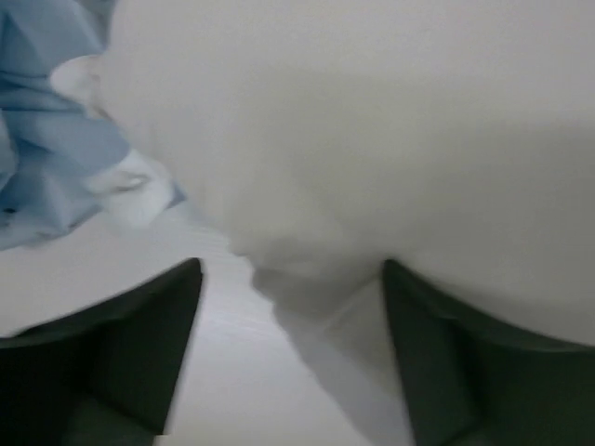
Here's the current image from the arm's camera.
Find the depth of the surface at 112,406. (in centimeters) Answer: Looks like 8.0 cm.
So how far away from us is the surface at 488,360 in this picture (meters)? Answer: Roughly 0.061 m from the viewpoint.
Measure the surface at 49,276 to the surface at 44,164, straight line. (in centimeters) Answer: Best guess: 10.6 cm.
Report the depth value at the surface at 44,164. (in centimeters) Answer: I'd estimate 32.2 cm.
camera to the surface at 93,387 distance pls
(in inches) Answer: It's about 2.9 in away.
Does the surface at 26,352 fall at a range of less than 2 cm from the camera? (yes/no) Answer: No
